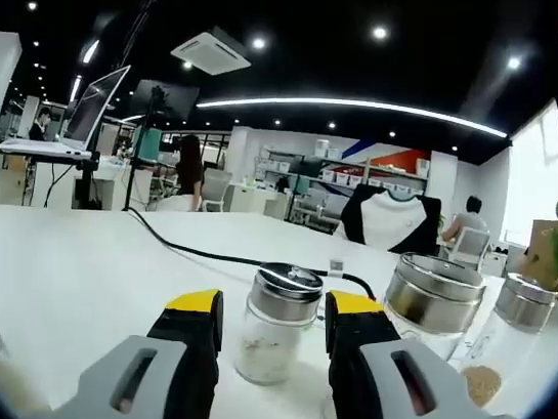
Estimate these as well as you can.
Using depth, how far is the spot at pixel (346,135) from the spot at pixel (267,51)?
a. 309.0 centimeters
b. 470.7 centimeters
a
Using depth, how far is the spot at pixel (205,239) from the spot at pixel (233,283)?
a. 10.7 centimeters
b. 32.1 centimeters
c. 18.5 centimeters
c
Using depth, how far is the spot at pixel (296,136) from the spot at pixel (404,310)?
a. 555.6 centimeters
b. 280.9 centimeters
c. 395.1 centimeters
a
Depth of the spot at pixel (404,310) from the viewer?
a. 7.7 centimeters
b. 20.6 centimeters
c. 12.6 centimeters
a
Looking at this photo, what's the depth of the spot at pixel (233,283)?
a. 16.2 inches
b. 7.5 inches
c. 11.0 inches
c
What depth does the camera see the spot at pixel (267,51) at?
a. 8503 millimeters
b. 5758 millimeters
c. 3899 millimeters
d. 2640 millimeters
d
